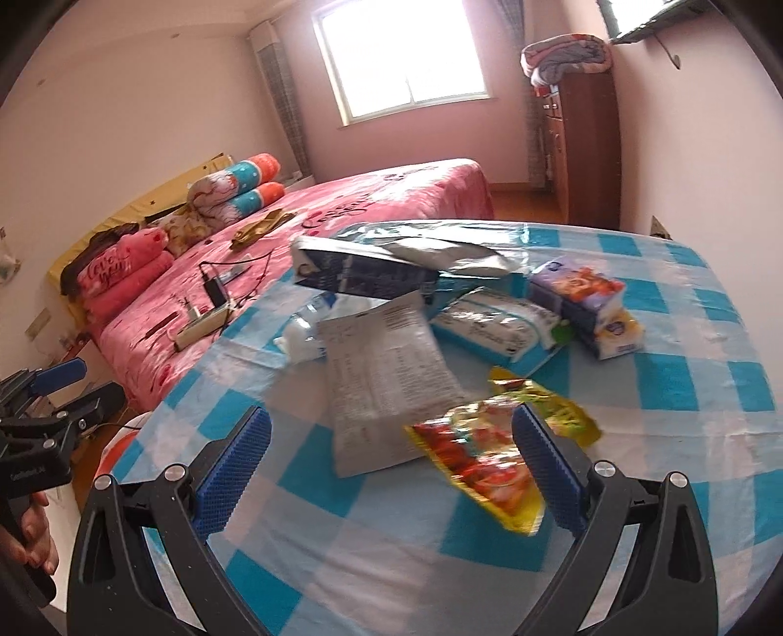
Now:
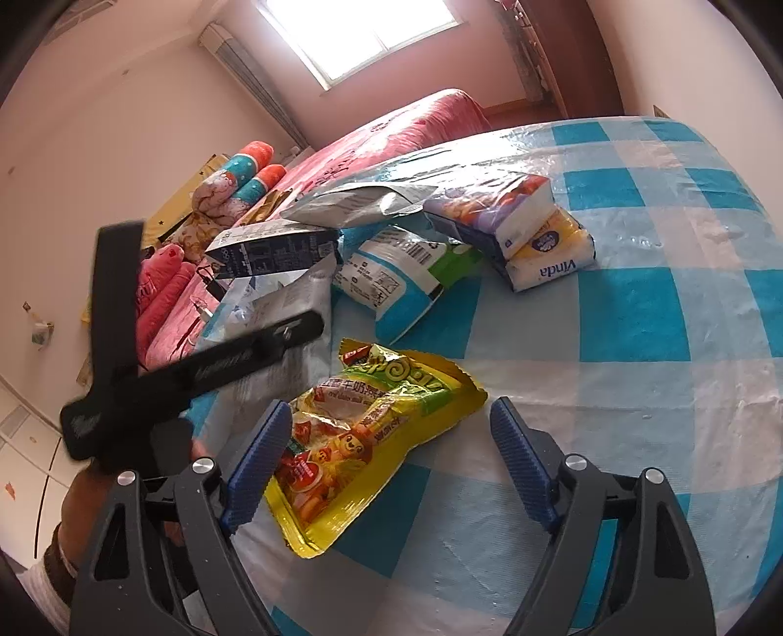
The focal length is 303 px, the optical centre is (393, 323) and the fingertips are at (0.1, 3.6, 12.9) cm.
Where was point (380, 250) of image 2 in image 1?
[503, 305]
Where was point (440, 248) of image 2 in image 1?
[556, 317]
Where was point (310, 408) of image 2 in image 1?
[482, 418]
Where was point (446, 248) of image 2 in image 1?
[558, 318]
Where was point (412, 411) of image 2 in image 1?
[570, 433]
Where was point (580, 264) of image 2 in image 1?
[636, 347]
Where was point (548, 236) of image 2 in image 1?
[618, 324]
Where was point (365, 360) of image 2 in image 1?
[519, 389]
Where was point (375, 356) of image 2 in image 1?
[530, 391]
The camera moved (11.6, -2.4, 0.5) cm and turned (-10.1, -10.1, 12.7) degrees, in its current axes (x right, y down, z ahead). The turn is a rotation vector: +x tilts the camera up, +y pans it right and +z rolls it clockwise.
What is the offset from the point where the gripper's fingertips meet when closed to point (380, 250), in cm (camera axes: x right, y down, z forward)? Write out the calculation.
Match in image 1: (503, 305)
Lens distortion: small
Without the rotation = (503, 305) rotated by (10.1, 10.1, -12.7) degrees = (559, 213)
Shift in x = 559 - 380 = 179 px
Pixels from centre = 559 - 393 = 166 px
Depth = (focal length * move right - pixels from centre * move ahead) / shift = (303 * 11.6 - 166 * 0.5) / 179 = (3514.8 - 83) / 179 = 3431.8 / 179 = 19.2 cm
Right of the camera = (x - centre x) * depth / focal length = (380 - 393) * 19.2 / 303 = -0.8 cm
Down from the camera = (y - centre y) * depth / focal length = (250 - 323) * 19.2 / 303 = -4.6 cm
Offset = (right, down, depth) - fingertips = (-0.8, -4.6, 19.2) - (0.1, 3.6, 12.9) = (-0.9, -8.2, 6.3) cm
Between the fingers? no
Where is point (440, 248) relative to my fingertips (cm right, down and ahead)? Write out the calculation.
Match in image 1: (556, 317)
Lens distortion: too large to triangulate
Depth ≈ 16.5 cm
Right of the camera = (x - centre x) * depth / focal length = (440 - 393) * 16.5 / 303 = 2.6 cm
Down from the camera = (y - centre y) * depth / focal length = (248 - 323) * 16.5 / 303 = -4.1 cm
Offset = (right, down, depth) - fingertips = (2.6, -4.1, 16.5) - (0.1, 3.6, 12.9) = (2.5, -7.7, 3.6) cm
Between the fingers? no
